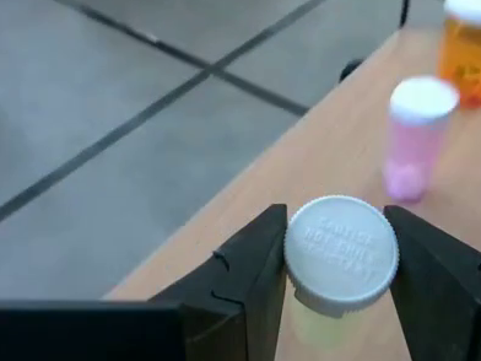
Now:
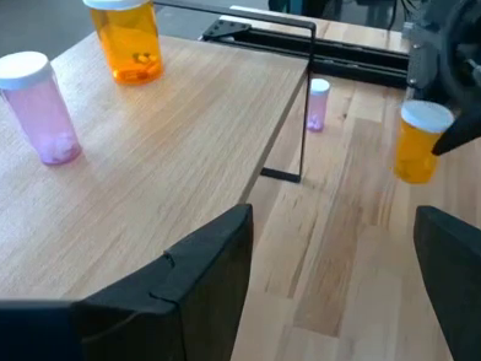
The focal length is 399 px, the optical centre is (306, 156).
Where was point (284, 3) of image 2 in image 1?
out of view
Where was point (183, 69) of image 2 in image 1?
out of view
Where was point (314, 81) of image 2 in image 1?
out of view
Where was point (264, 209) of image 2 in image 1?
out of view
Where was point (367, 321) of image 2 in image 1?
out of view
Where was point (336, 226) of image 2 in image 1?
out of view
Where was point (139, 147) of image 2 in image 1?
out of view
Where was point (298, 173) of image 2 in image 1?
out of view
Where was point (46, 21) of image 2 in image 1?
out of view
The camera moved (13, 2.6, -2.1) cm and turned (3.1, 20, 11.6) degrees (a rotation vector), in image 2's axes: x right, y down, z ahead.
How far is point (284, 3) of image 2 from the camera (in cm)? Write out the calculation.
Match in image 1: out of view, so can't triangulate
Depth ≈ 206.2 cm
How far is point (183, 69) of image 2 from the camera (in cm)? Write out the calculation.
Match in image 1: out of view, so can't triangulate
Depth ≈ 31.4 cm
